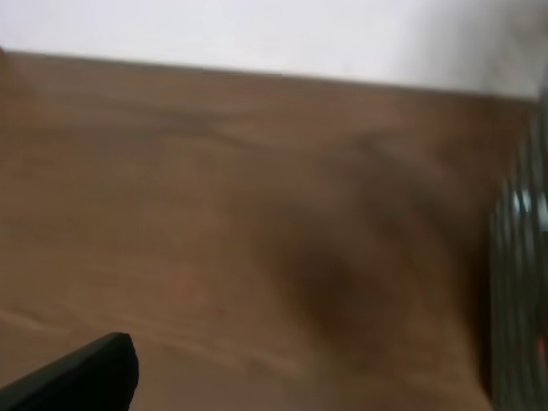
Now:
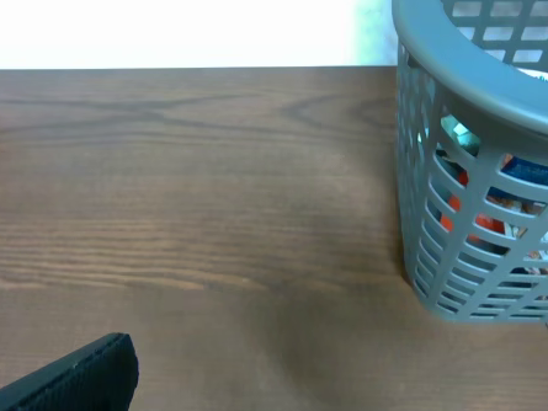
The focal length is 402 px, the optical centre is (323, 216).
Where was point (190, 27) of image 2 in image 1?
[259, 31]
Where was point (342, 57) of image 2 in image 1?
[432, 79]
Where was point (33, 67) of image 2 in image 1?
[88, 56]
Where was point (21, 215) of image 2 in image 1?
[56, 240]
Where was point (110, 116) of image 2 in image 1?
[161, 126]
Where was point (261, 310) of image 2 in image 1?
[308, 408]
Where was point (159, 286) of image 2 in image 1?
[194, 354]
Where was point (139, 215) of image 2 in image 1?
[181, 259]
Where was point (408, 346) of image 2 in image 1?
out of view
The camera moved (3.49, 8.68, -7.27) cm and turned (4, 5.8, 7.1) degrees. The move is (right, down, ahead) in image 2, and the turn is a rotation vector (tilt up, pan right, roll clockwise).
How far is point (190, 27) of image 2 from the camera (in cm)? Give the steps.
In image 1: (259, 31)
Lens distortion: small
With the camera's turn undone = (259, 31) rotated by (-4, -5.8, -7.1) degrees = (198, 72)
Parallax in y = 72 - 27 = 45 px
Pixels from centre = 72 - 216 = -144 px
Depth = (focal length * move down - pixels from centre * move ahead) / parallax = (402 * 8.68 - (-144) * (-7.27)) / 45 = (3489.36 - 1046.88) / 45 = 2442.48 / 45 = 54.3 cm
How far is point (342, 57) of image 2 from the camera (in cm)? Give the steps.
In image 1: (432, 79)
Lens distortion: small
With the camera's turn undone = (432, 79) rotated by (-4, -5.8, -7.1) degrees = (372, 103)
Parallax in y = 103 - 57 = 46 px
Pixels from centre = 103 - 216 = -113 px
Depth = (focal length * move down - pixels from centre * move ahead) / parallax = (402 * 8.68 - (-113) * (-7.27)) / 46 = (3489.36 - 821.51) / 46 = 2667.85 / 46 = 58.0 cm
